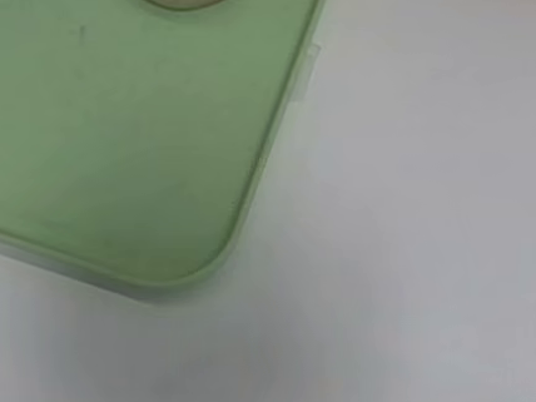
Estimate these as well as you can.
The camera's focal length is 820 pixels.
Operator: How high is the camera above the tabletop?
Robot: 33.1 cm.
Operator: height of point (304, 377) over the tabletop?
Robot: 0.0 cm.
